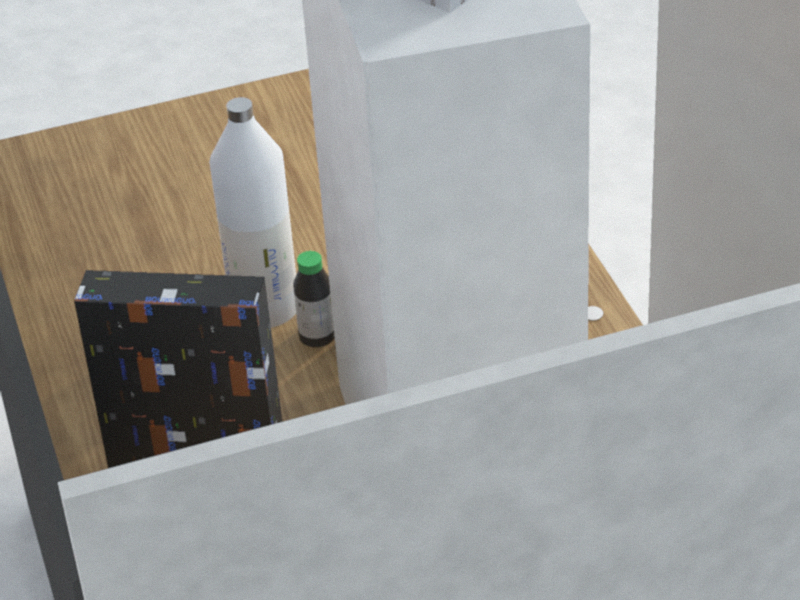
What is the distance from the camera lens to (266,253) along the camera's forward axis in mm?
2492

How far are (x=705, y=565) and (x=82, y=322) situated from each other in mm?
724

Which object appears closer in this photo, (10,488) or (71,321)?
(71,321)

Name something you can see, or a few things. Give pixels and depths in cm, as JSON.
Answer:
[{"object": "box", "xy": [176, 359], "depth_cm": 220.1}]

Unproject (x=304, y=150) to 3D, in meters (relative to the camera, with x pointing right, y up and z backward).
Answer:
(-0.133, 0.209, -2.853)

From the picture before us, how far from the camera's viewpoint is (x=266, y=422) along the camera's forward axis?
88.44 inches

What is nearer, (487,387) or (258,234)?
(487,387)

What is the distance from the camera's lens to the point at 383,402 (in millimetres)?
1635

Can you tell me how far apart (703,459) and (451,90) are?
394 mm

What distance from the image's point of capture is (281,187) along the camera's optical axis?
8.062ft

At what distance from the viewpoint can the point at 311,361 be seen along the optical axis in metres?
2.515

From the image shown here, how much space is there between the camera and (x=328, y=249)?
232.0 cm

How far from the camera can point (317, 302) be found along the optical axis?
248.8cm

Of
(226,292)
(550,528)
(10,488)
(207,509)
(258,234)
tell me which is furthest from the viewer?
(10,488)

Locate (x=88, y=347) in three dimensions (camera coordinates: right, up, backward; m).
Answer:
(-0.336, -0.051, -2.205)

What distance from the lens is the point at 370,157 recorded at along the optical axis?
6.050 ft

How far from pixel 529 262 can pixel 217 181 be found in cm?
59.5

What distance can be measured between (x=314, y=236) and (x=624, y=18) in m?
1.868
